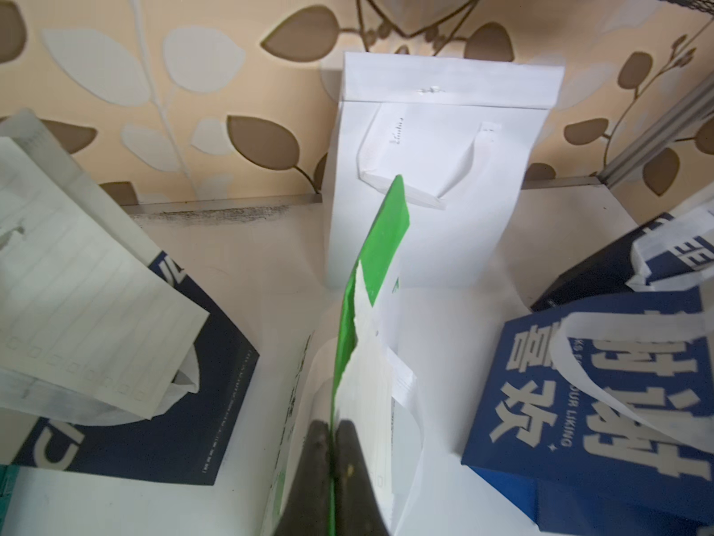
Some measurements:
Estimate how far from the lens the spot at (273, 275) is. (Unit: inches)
15.8 inches.

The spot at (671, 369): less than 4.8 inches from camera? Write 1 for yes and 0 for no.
0

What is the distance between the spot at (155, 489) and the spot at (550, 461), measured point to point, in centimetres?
35.6 centimetres.

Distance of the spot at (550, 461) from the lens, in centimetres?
26.8 centimetres.

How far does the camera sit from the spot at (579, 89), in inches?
19.8 inches.

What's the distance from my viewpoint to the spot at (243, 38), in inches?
11.9 inches.

